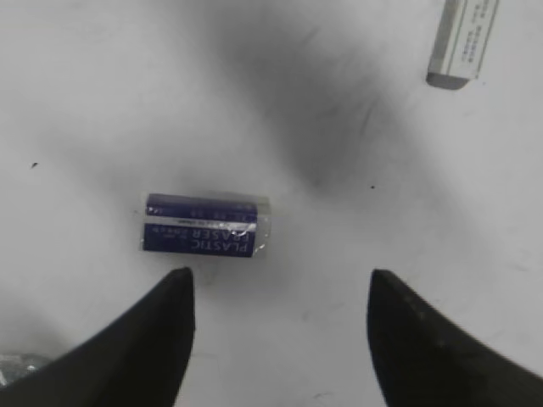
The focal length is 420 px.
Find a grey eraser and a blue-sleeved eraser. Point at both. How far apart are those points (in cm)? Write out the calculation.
Grey eraser: pixel (462, 42), depth ≈ 15.6 cm
Blue-sleeved eraser: pixel (202, 225), depth ≈ 16.2 cm
Offset across the image ≈ 11.9 cm
Depth offset = 16.2 − 15.6 = 0.6 cm
Distance = √(offset across the image² + depth offset²) = √(11.9² + 0.6²) = 11.9 cm
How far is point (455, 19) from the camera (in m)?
0.15
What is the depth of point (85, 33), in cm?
14.4
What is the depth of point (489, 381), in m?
0.07
